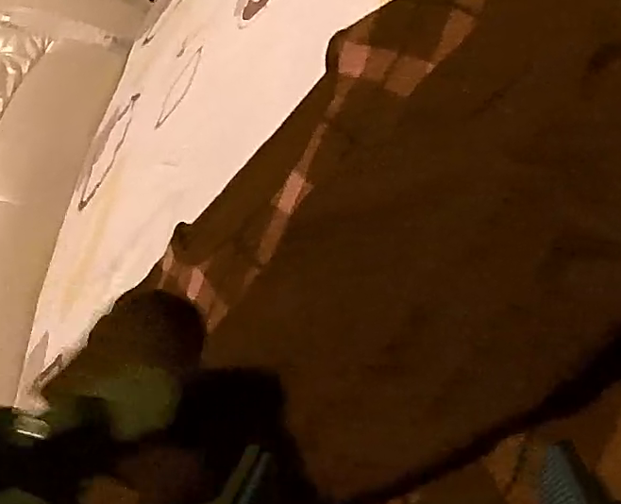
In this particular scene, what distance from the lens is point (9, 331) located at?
1070mm

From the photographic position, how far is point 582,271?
12.7 centimetres

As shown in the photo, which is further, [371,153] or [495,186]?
[371,153]

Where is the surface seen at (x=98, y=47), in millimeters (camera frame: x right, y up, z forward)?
(-632, 598, 1554)

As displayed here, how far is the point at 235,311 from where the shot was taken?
28.0 cm

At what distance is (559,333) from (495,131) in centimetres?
7.8

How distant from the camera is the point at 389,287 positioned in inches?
7.54

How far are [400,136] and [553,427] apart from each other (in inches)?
5.41

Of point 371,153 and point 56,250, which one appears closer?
point 371,153

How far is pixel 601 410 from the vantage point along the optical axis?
0.113 meters

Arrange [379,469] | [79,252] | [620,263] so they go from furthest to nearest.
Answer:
[79,252] > [379,469] > [620,263]

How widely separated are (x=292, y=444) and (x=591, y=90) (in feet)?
0.494

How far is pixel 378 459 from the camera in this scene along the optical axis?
162 millimetres

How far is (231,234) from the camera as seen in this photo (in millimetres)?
334

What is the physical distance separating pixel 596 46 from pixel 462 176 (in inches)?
2.38

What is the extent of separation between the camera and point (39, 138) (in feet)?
4.399

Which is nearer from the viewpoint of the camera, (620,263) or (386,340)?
(620,263)

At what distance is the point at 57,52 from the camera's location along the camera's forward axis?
4.919ft

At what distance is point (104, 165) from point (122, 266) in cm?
53.6

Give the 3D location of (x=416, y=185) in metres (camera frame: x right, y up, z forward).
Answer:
(0.037, 0.024, 0.203)

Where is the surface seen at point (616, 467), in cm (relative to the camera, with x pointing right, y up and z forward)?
(6.2, -4.4, 10.2)

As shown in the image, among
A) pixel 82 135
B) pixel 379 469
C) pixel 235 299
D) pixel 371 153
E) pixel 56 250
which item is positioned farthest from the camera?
pixel 82 135

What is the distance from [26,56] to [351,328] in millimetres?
1628
